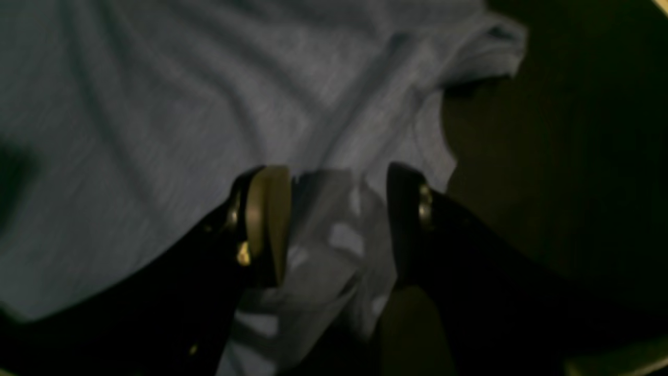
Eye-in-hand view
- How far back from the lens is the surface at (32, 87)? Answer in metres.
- 0.195 metres.
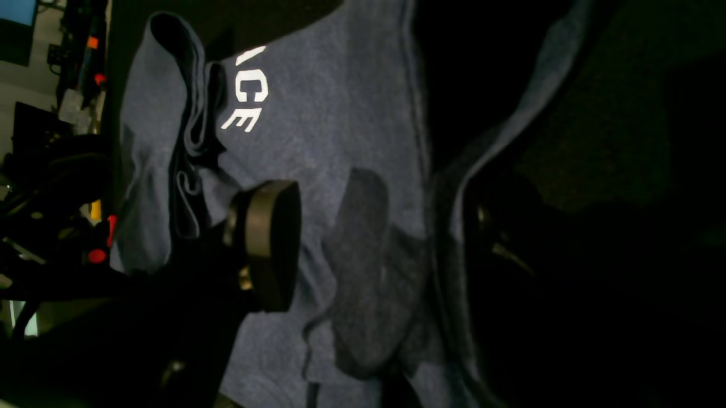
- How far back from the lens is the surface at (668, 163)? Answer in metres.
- 0.073 metres.
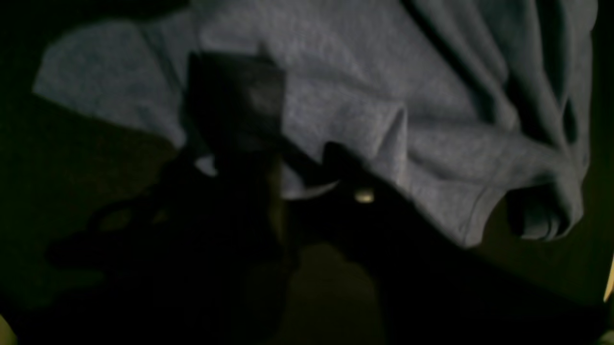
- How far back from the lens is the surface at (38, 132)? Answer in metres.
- 0.100 metres.
